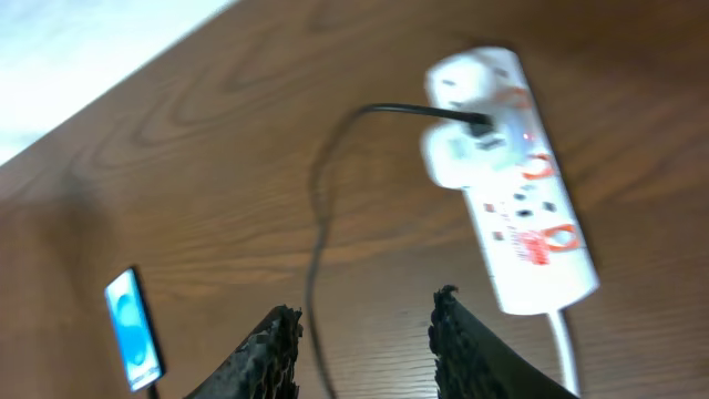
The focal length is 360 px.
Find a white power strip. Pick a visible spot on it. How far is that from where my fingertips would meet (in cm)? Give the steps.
Where the fingertips would meet: pixel (350, 330), depth ~ 9.5 cm
White power strip: pixel (499, 165), depth ~ 24.9 cm
Ahead = object depth - fingertip depth = 24.9 - 9.5 = 15.4 cm
Right of the fingertips ~ 10.3 cm
Down from the fingertips ~ -5.7 cm
Straight-line distance = sqrt(ahead**2 + right**2 + down**2) = sqrt(15.4**2 + 10.3**2 + (-5.7)**2) = 19.4 cm
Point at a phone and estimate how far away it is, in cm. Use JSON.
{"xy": [131, 328], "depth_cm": 50.0}
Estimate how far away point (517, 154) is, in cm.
24.6
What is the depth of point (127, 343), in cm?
50.3
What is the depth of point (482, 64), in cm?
27.9
